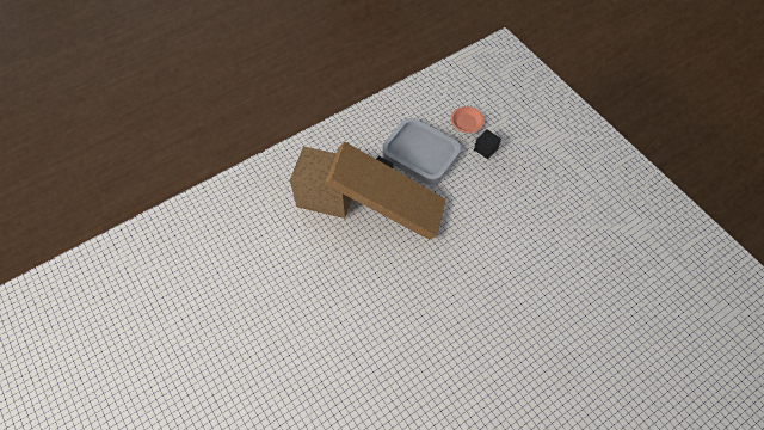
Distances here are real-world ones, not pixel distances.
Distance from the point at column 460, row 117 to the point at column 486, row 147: 10.0 cm
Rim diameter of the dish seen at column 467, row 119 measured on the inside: 5.4 cm
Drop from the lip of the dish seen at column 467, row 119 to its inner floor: 0.8 cm
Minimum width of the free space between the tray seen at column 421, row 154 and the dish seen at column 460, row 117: 2.8 cm
